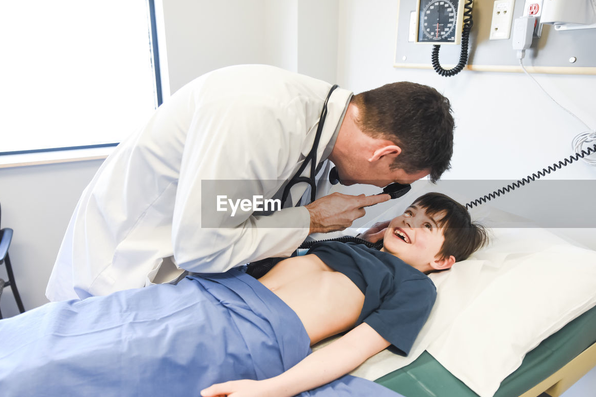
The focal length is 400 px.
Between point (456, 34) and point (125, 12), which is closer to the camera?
point (456, 34)

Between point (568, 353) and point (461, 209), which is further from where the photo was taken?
point (461, 209)

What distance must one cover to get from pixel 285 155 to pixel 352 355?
523 mm

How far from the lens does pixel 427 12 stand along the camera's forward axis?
5.06 ft

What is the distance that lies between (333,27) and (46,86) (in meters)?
1.74

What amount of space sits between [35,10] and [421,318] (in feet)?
8.38

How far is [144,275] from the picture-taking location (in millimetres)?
1147

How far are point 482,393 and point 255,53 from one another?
90.3 inches

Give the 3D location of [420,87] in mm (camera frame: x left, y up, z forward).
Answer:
(-330, 300, 1079)

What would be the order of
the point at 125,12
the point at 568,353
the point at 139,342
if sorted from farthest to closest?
the point at 125,12
the point at 568,353
the point at 139,342

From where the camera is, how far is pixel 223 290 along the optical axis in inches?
41.3

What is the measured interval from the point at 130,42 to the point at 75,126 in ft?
2.10

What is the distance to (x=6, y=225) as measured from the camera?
7.23 ft

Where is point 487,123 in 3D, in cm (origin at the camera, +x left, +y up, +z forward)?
(-74, 29, 155)

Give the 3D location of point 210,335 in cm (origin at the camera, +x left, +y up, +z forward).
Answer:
(20, -31, 91)

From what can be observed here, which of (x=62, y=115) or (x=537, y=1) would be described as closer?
(x=537, y=1)

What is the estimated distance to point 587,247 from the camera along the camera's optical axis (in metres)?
1.34

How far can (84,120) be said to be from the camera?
8.41ft

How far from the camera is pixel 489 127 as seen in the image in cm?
155

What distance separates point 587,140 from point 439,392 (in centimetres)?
90

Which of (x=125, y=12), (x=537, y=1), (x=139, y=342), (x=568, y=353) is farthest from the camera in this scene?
(x=125, y=12)

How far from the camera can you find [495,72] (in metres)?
1.47

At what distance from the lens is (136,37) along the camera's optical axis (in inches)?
100
